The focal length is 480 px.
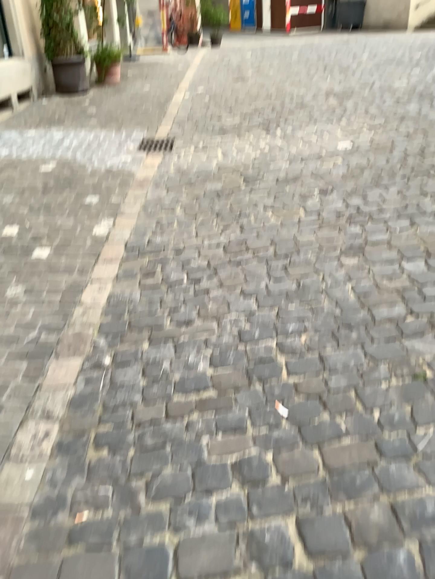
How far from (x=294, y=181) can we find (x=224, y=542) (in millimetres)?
3062

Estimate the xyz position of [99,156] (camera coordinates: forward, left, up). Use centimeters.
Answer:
(484, 119, 132)

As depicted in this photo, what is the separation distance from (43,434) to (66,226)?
1.91 metres

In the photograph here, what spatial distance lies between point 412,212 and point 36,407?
2.60 meters

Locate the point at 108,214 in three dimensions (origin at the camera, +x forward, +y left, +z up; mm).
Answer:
(3611, 821, 547)

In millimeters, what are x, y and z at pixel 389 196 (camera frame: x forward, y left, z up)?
(3504, -1245, 663)

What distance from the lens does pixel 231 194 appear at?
12.6ft

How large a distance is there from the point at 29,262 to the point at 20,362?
0.96 metres

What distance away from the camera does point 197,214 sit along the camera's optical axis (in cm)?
356

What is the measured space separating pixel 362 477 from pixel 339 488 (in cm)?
9

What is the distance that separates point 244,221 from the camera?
3383mm

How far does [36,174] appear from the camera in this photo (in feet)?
14.4

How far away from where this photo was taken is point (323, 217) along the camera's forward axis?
3312mm

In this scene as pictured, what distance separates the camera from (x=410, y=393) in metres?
1.87

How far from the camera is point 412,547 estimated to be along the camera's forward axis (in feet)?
4.49

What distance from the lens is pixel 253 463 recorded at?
1.68 meters

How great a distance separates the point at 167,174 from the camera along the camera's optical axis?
14.3 ft

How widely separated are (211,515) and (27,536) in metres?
0.58
